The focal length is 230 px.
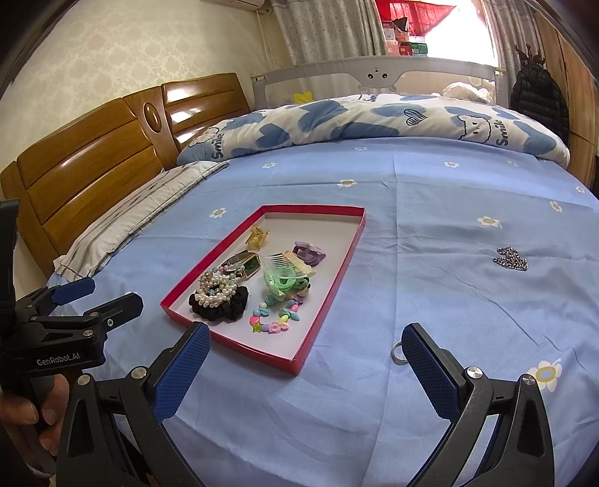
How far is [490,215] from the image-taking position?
13.09 inches

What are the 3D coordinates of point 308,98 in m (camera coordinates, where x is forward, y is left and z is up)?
(1.429, -0.030, 1.182)

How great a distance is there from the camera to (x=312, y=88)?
136.7 centimetres

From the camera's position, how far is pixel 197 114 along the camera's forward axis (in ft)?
3.729

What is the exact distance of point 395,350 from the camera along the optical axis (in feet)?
0.647

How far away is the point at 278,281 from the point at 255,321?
0.184ft

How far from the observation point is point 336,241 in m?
0.357

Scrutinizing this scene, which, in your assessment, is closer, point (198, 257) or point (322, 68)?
point (198, 257)

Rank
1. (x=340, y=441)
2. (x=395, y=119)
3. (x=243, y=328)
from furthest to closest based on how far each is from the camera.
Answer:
(x=395, y=119), (x=243, y=328), (x=340, y=441)

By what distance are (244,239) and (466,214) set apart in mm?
421

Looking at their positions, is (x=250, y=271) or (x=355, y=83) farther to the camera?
(x=355, y=83)

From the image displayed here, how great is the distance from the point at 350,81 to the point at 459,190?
1351 mm

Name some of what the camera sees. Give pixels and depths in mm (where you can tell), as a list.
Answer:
- small ring [398,352]
- red-rimmed tray [333,284]: 250 mm

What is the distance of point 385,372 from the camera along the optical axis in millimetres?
182

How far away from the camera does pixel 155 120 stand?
88.6 cm

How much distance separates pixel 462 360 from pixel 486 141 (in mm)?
911

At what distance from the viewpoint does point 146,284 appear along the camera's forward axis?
1.165ft

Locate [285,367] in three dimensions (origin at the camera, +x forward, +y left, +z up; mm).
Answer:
(192, 17, -100)
